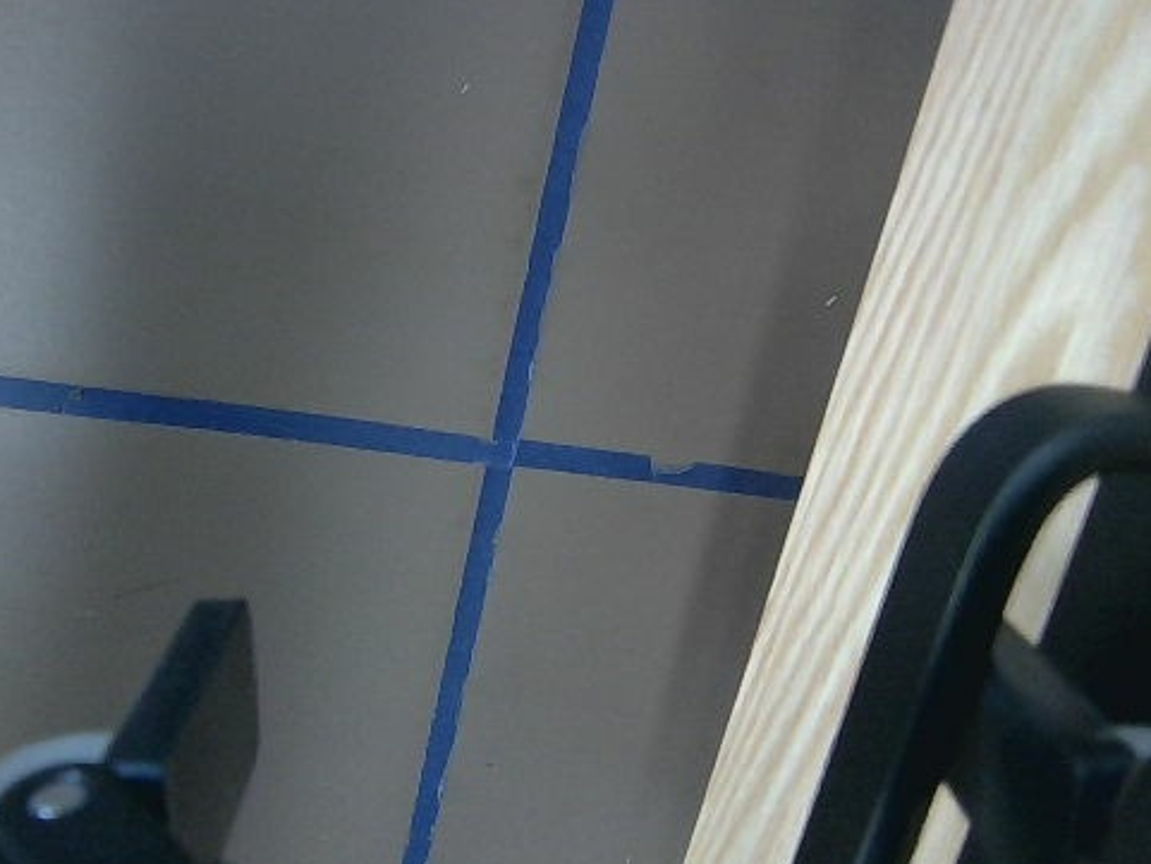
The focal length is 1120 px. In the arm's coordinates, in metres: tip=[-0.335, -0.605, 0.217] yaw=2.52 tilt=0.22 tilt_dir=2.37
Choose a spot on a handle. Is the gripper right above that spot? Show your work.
Handle: pixel (953, 604)
Where the gripper would land: (410, 322)
Offset right in the picture ≈ 0.028 m
Offset up in the picture ≈ 0.020 m (measured parallel to the ground, though from here the point appears below the landing spot)
Picture right, in the arm's axes = (cos(yaw), sin(yaw)) = (cos(2.52), sin(2.52)) = (-0.813, 0.582)
Picture up, in the arm's axes = (-sin(yaw), cos(yaw)) = (-0.582, -0.813)
Move = offset right × picture right + offset up × picture up = 0.028 × (-0.813, 0.582) + 0.020 × (-0.582, -0.813) = (-0.034, 0.000) m
New position = tip + move = (-0.335, -0.605) + (-0.034, 0.000) = (-0.369, -0.605) m
Distance to move = √((-0.034)² + 0.000²) = 0.034 m
Lined up (within 0.02 m)? 0.034 ≥ 0.02, so no
